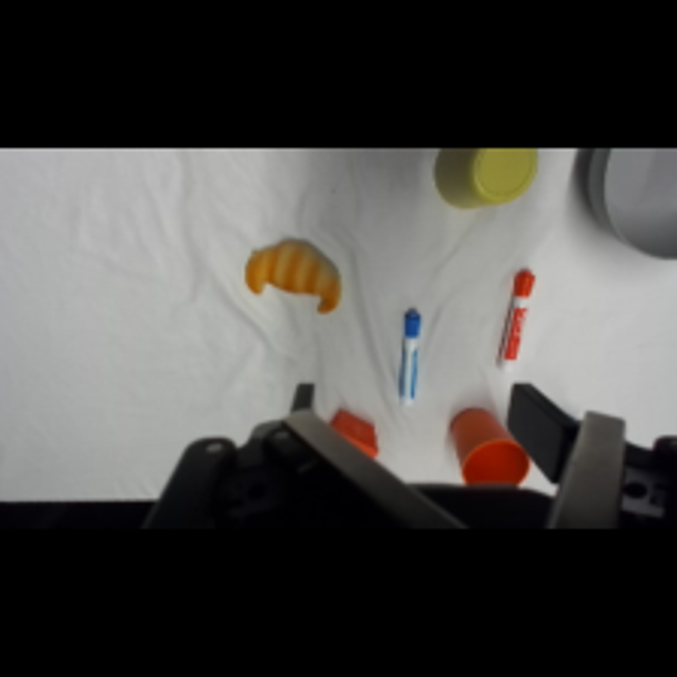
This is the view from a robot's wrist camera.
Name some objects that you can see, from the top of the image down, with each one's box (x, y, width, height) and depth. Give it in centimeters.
- yellow cup: [435, 148, 103, 61], 32.6 cm
- gray bowl: [589, 148, 88, 112], 39.3 cm
- toy croissant: [245, 239, 97, 75], 39.6 cm
- red marker: [499, 269, 36, 100], 42.5 cm
- blue marker: [399, 308, 21, 97], 44.1 cm
- orange cup: [450, 408, 82, 79], 48.9 cm
- red block: [329, 411, 49, 48], 47.6 cm

